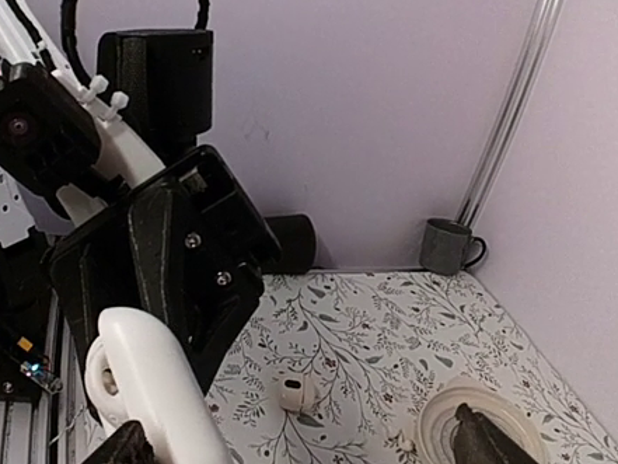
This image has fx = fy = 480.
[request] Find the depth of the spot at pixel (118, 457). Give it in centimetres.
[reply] Somewhere near 7.8 centimetres.
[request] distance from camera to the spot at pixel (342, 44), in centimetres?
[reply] Somewhere near 66.8 centimetres.
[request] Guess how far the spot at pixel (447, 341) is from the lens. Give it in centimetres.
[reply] Roughly 72.0 centimetres from the viewpoint.
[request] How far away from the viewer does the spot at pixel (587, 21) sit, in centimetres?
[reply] I'd estimate 65.7 centimetres.
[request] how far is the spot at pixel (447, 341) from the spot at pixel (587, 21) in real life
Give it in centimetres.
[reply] Straight line: 58.2 centimetres.
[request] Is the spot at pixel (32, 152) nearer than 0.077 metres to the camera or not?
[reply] no
